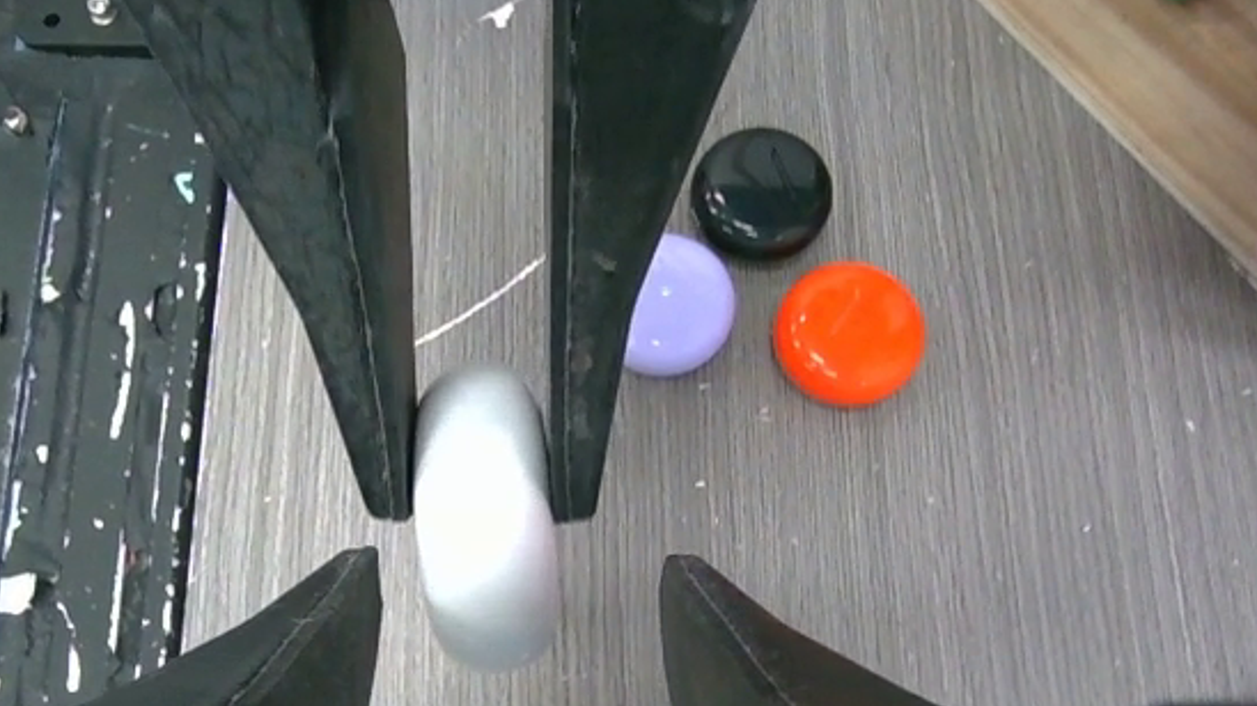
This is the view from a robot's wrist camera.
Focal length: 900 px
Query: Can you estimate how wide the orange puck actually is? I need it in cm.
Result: The orange puck: about 4.9 centimeters.
